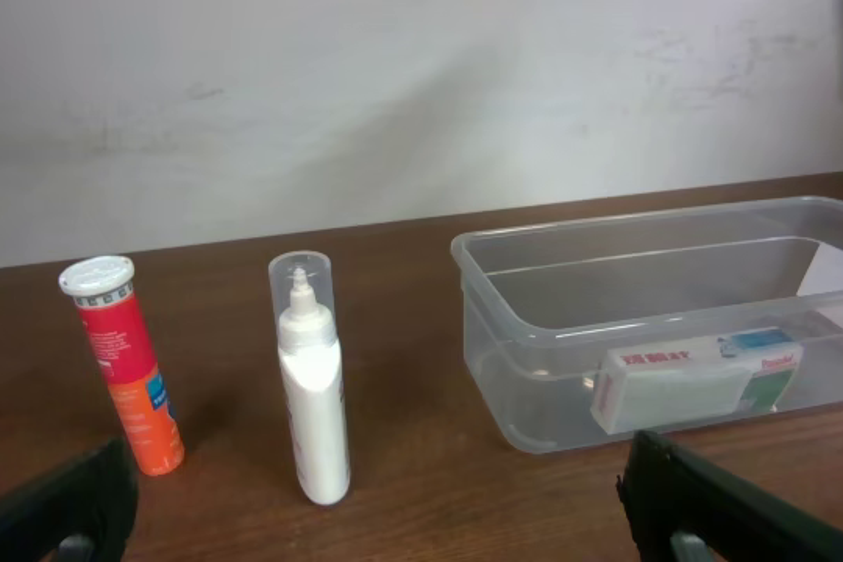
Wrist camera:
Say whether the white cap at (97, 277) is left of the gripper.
Yep.
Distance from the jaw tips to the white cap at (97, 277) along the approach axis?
15.4 cm.
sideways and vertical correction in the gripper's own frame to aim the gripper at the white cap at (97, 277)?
Left: 14.1 cm, down: 3.5 cm.
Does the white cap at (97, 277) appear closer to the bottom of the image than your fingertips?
Nope.
